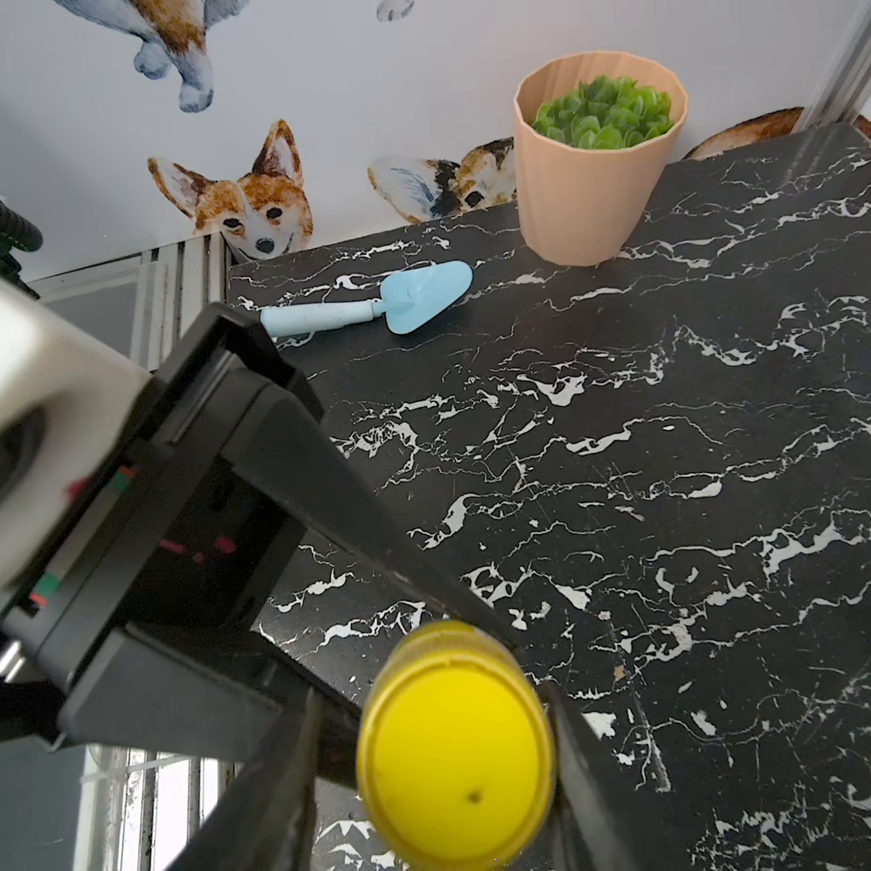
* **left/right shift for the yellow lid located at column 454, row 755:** Right 0.3 centimeters
